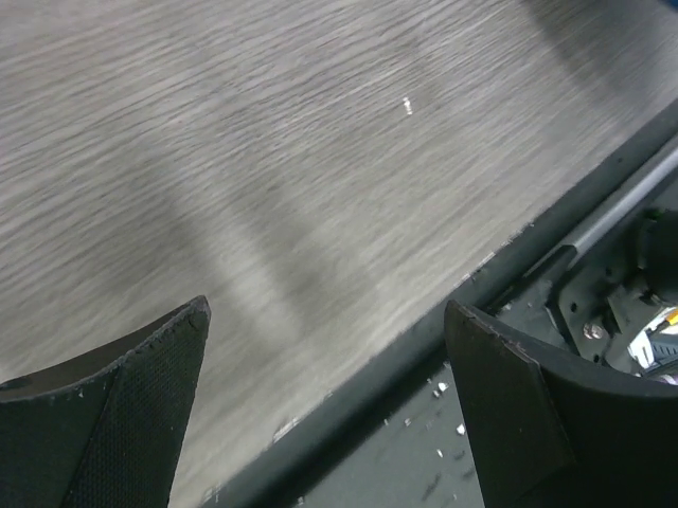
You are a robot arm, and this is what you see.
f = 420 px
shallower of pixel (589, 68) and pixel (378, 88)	pixel (378, 88)
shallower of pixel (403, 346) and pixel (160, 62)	pixel (160, 62)
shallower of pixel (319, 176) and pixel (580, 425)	pixel (580, 425)
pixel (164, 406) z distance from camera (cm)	10.6
